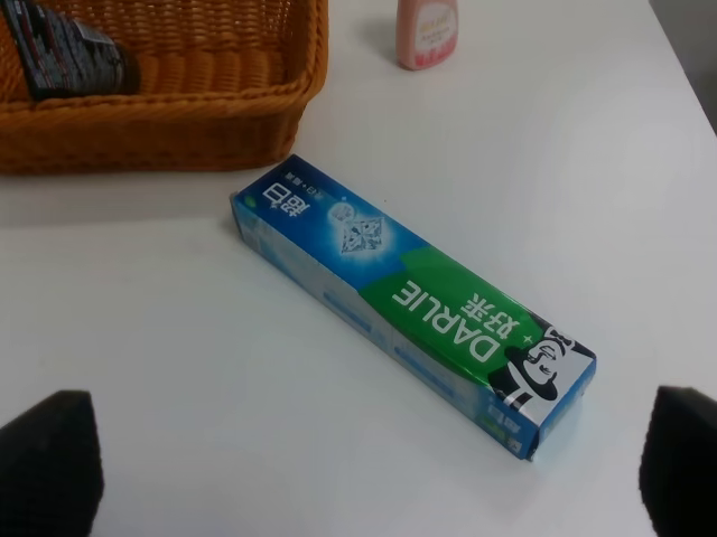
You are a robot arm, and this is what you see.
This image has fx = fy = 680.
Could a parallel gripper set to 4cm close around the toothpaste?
Nope

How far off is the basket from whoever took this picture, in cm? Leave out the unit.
44.3

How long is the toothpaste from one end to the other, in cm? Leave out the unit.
23.6

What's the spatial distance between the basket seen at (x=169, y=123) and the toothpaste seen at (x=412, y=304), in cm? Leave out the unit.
20.0

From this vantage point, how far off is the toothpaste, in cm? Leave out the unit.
38.4

